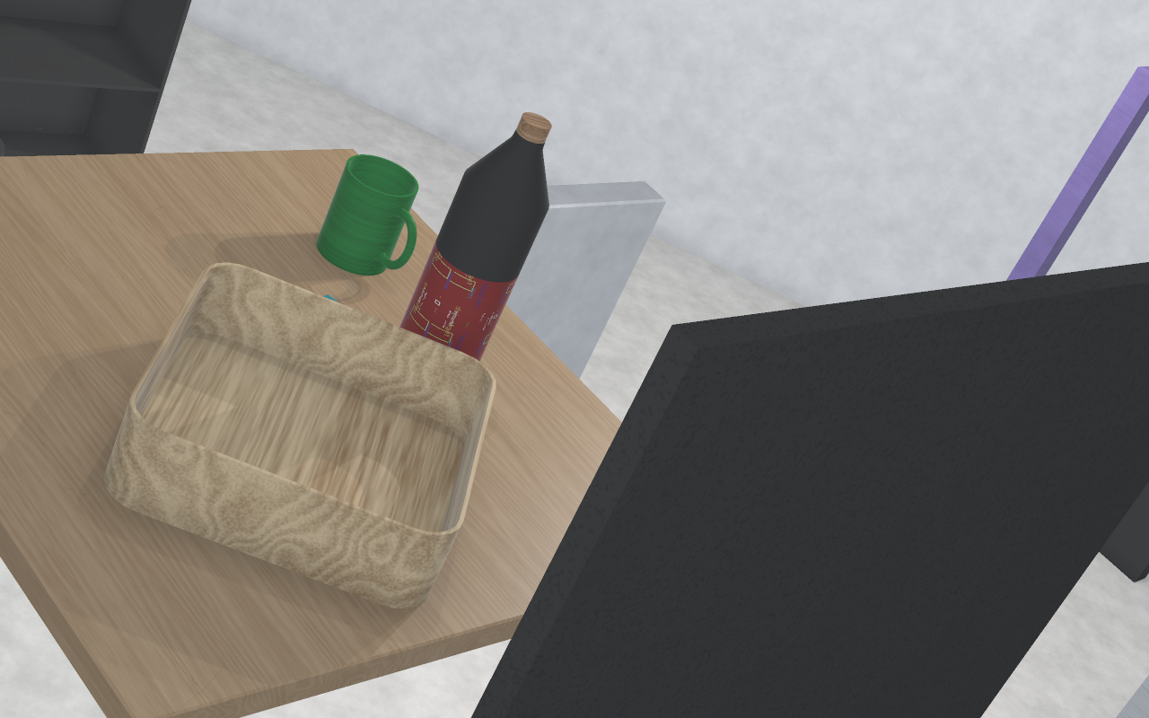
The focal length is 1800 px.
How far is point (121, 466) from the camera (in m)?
1.489
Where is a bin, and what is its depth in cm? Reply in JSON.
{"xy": [309, 427], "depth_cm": 168.8}
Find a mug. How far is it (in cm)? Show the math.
Position in the image: (369, 216)
Endpoints: (354, 273), (396, 163)
Size in pixels = √((396 - 354)² + (273 - 163)²) = 118 px
Real size ≈ 13.1 cm
Distance = focal length × real size / size in pixels = 1800 × 13.1 / 118 = 199.8 cm
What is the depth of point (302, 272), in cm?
191.5
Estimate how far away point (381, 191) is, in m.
1.988
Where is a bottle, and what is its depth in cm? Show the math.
Position in the image: (483, 242)
Endpoints: (441, 342), (538, 115)
Size in pixels = √((538 - 441)² + (342 - 115)²) = 247 px
Real size ≈ 24.6 cm
Distance = focal length × real size / size in pixels = 1800 × 24.6 / 247 = 179.3 cm
